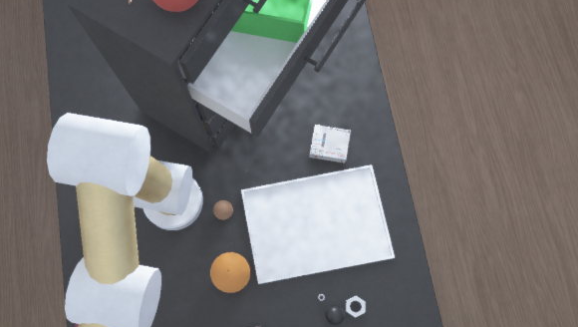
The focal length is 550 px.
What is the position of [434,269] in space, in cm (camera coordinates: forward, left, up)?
(206.8, -54.5, -39.8)

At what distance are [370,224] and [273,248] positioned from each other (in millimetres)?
217

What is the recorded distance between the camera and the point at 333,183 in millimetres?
1228

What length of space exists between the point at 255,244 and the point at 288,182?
155 mm

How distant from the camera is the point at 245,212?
47.22 inches

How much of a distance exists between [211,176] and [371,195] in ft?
1.177

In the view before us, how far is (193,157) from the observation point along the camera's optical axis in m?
1.248

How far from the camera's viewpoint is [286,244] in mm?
1189

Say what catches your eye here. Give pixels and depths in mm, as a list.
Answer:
- ball (223, 209): 1171 mm
- tray (316, 224): 1202 mm

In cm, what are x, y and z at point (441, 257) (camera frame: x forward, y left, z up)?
(208.0, -57.3, -35.5)

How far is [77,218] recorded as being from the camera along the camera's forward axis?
3.960ft

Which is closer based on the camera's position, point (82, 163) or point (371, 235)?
point (82, 163)

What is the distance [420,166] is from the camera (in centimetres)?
218.0

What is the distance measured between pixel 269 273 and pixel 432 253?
1.086 meters

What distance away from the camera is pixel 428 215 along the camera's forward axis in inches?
83.67

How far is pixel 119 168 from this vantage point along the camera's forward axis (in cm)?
70.8
